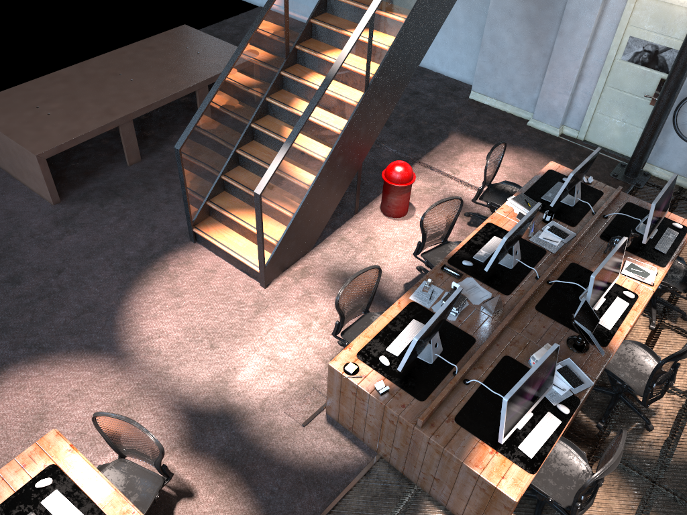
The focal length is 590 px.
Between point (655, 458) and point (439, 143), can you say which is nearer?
point (655, 458)

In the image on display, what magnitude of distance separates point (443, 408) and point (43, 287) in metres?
4.39

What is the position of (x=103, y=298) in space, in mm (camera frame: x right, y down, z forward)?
(-2516, 433, 6240)

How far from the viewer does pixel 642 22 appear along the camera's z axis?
771 cm

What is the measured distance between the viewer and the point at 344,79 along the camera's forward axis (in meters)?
5.89

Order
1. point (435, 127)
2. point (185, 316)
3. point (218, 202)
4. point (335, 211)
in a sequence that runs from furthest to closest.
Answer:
point (435, 127)
point (335, 211)
point (218, 202)
point (185, 316)

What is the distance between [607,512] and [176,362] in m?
3.99

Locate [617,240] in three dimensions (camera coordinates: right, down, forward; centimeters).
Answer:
(272, -17, 590)

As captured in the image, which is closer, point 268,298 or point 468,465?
point 468,465

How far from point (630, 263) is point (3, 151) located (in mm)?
7372

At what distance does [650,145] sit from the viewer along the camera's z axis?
26.2 ft

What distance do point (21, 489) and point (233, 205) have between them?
11.9ft

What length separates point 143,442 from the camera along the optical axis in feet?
13.6

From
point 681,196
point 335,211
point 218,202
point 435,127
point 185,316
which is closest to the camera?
point 185,316

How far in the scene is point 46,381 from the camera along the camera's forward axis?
547 centimetres

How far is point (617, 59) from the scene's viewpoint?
8143mm

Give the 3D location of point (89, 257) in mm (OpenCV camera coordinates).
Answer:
(-2851, -4, 6679)

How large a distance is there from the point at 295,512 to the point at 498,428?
172 cm

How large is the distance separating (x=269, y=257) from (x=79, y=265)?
2.15 meters

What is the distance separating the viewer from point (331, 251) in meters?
6.96

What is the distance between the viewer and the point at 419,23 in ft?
21.4

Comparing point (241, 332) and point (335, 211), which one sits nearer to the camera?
point (241, 332)

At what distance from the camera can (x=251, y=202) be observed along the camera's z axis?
6.74 metres
